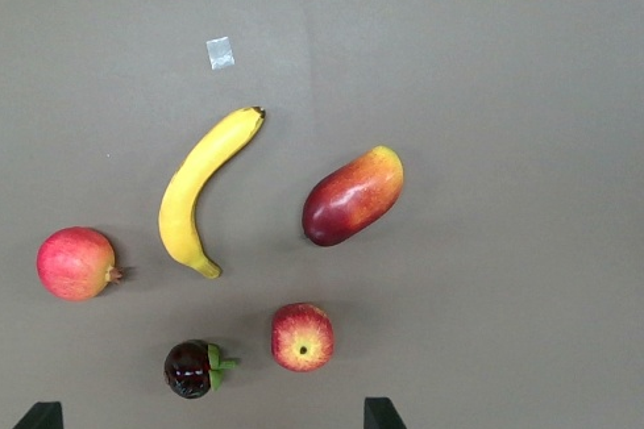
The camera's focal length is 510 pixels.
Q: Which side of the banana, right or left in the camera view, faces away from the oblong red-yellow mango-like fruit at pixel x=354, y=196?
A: left
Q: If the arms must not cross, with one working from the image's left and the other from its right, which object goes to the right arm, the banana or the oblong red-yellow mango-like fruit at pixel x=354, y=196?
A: the oblong red-yellow mango-like fruit
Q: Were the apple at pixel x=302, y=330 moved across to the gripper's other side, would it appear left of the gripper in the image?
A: yes
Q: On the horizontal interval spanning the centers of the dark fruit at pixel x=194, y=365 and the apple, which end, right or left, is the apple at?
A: right
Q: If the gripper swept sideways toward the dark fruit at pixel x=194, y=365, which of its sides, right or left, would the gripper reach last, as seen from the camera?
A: left
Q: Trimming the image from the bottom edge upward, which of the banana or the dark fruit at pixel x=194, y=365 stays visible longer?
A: the banana
